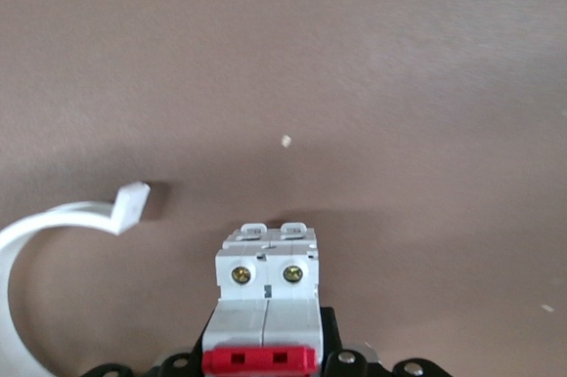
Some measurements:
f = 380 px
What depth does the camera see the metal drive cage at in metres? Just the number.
metal drive cage not found
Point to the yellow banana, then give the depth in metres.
no yellow banana in view
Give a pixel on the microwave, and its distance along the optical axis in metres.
not in the image
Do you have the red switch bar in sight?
yes
